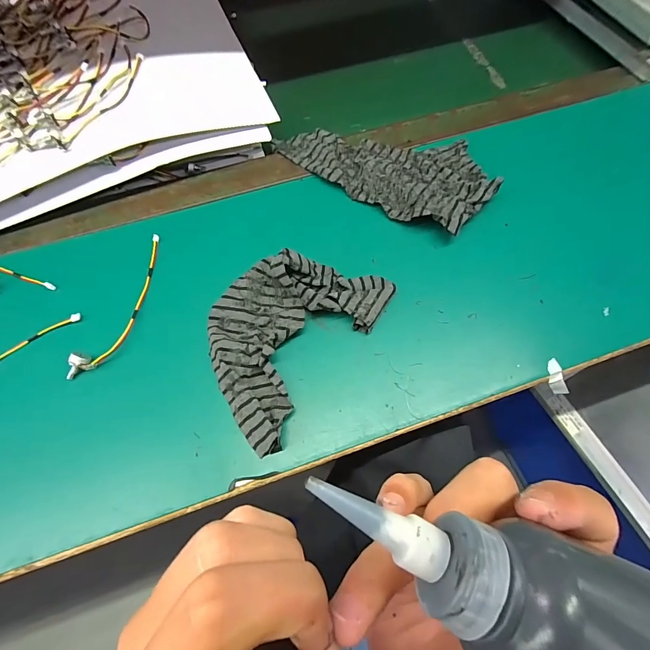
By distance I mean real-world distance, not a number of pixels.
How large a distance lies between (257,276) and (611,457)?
2.307 ft

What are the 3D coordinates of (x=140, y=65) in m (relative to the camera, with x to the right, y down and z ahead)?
(-0.209, -0.294, 0.406)

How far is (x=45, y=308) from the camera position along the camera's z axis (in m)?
0.365

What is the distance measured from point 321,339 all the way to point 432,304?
0.115 metres

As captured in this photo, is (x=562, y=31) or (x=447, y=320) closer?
(x=447, y=320)

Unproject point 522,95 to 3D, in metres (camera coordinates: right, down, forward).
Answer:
(0.262, -0.304, 0.475)

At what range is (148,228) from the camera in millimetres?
379

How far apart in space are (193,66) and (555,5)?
56.4 cm

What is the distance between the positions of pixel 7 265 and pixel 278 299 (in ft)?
0.958

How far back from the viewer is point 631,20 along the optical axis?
460 mm

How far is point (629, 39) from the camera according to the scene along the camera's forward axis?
48.4 cm

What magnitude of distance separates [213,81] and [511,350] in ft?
1.457

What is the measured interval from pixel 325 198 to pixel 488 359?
24.5 cm

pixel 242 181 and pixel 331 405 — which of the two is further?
pixel 242 181

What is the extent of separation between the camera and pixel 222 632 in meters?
0.087

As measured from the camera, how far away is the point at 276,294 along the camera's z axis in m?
0.353

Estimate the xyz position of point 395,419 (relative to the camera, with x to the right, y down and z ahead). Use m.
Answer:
(0.060, 0.081, 0.307)

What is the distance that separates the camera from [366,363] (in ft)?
1.074

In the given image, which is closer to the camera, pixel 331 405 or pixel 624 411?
pixel 331 405

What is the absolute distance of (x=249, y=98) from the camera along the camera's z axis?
0.427 meters

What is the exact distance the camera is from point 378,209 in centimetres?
39.6

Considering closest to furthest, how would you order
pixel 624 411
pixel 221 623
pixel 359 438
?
pixel 221 623
pixel 359 438
pixel 624 411

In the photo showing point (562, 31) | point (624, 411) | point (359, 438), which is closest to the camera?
point (359, 438)
